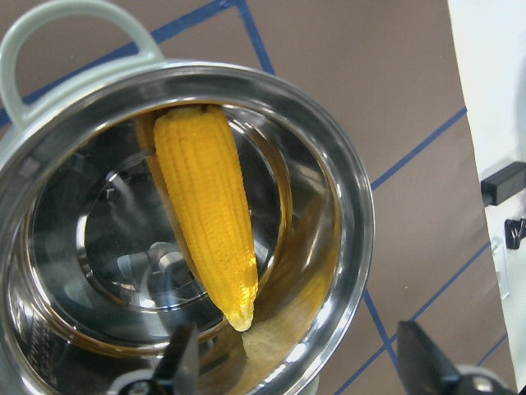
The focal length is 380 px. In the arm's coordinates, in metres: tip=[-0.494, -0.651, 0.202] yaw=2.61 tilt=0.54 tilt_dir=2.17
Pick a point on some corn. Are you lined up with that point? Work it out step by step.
Corn: at (198, 160)
Going straight down, the gripper lands at: (205, 240)
Error right in the picture ≈ -0.002 m
Error up in the picture ≈ 0.055 m
Picture right, in the arm's axes = (cos(yaw), sin(yaw)) = (cos(2.61), sin(2.61)) = (-0.862, 0.507)
Picture up, in the arm's axes = (-sin(yaw), cos(yaw)) = (-0.507, -0.862)
Move = error right × picture right + error up × picture up = -0.002 × (-0.862, 0.507) + 0.055 × (-0.507, -0.862) = (-0.026, -0.048) m
Target = tip + move = (-0.494, -0.651) + (-0.026, -0.048) = (-0.520, -0.699) m
Distance to move = √((-0.026)² + (-0.048)²) = 0.055 m
Lined up (within 0.02 m)? 0.055 ≥ 0.02, so no
